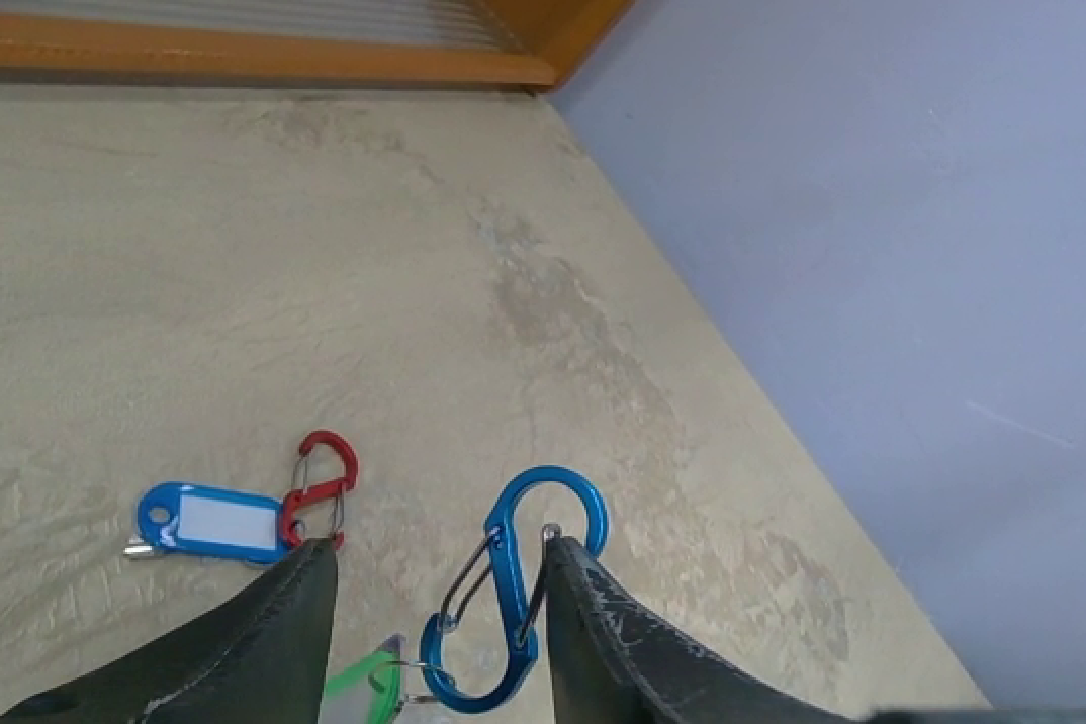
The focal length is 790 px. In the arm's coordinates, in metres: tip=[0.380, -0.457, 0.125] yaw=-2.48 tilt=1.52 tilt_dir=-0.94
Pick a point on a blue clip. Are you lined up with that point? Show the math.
Blue clip: pixel (193, 518)
Going straight down, the gripper lands at: (237, 716)
Offset right in the image: about -0.026 m
Offset up in the image: about 0.052 m
Image right, in the arm's axes = (cos(yaw), sin(yaw)) = (cos(-2.48), sin(-2.48)) = (-0.789, -0.614)
Image up, in the arm's axes = (-sin(yaw), cos(yaw)) = (0.614, -0.789)
Move = offset right * image right + offset up * image up = -0.026 * (-0.789, -0.614) + 0.052 * (0.614, -0.789) = (0.052, -0.025) m
New position = tip + move = (0.380, -0.457) + (0.052, -0.025) = (0.432, -0.482) m
Length of the move = sqrt(0.052^2 + (-0.025)^2) = 0.058 m
Lined up (within 0.02 m)? 0.058 >= 0.02, so no
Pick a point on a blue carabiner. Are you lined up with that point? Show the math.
Blue carabiner: pixel (502, 543)
Going straight down, the gripper lands at: (237, 716)
Offset right in the image: about 0.009 m
Offset up in the image: about 0.002 m
Image right, in the arm's axes = (cos(yaw), sin(yaw)) = (cos(-2.48), sin(-2.48)) = (-0.789, -0.614)
Image up, in the arm's axes = (-sin(yaw), cos(yaw)) = (0.614, -0.789)
Move = offset right * image right + offset up * image up = 0.009 * (-0.789, -0.614) + 0.002 * (0.614, -0.789) = (-0.006, -0.007) m
New position = tip + move = (0.380, -0.457) + (-0.006, -0.007) = (0.374, -0.464) m
Length of the move = sqrt((-0.006)^2 + (-0.007)^2) = 0.009 m
Lined up (within 0.02 m)? 0.009 < 0.02, so yes
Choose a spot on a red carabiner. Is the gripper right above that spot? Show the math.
Red carabiner: pixel (332, 488)
Going straight down, the gripper lands at: (237, 716)
Offset right in the image: about 0.016 m
Offset up in the image: about 0.078 m
Image right, in the arm's axes = (cos(yaw), sin(yaw)) = (cos(-2.48), sin(-2.48)) = (-0.789, -0.614)
Image up, in the arm's axes = (-sin(yaw), cos(yaw)) = (0.614, -0.789)
Move = offset right * image right + offset up * image up = 0.016 * (-0.789, -0.614) + 0.078 * (0.614, -0.789) = (0.035, -0.071) m
New position = tip + move = (0.380, -0.457) + (0.035, -0.071) = (0.415, -0.528) m
Length of the move = sqrt(0.035^2 + (-0.071)^2) = 0.079 m
Lined up (within 0.02 m)? 0.079 >= 0.02, so no
